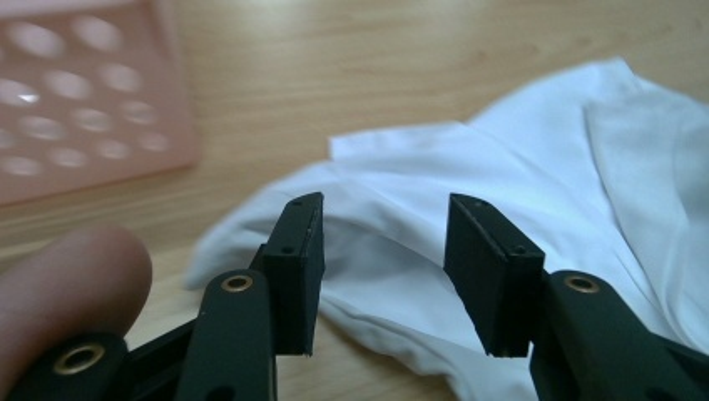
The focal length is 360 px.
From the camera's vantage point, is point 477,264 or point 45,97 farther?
point 45,97

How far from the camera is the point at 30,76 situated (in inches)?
4.25

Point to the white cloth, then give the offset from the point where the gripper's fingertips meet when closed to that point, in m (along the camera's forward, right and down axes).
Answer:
(467, 167), offset (0.062, 0.045, -0.023)

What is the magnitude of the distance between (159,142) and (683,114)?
11.35 inches

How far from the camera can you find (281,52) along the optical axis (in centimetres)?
22.3

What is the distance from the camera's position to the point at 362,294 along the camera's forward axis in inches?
5.42

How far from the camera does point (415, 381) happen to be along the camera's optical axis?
119 mm

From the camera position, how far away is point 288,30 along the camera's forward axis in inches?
9.35

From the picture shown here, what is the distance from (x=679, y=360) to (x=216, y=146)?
176 mm

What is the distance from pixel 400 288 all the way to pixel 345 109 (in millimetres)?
107

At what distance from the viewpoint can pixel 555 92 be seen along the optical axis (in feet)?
0.722

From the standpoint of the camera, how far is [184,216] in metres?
0.153

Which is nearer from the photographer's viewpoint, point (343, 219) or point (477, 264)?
point (477, 264)

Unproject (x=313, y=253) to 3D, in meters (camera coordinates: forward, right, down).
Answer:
(0.081, -0.009, 0.012)

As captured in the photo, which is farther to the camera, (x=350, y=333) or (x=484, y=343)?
(x=350, y=333)

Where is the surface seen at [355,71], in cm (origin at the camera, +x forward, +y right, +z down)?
(21.9, 0.0, -7.9)

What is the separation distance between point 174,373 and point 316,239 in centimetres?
3.9

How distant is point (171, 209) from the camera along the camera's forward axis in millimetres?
154
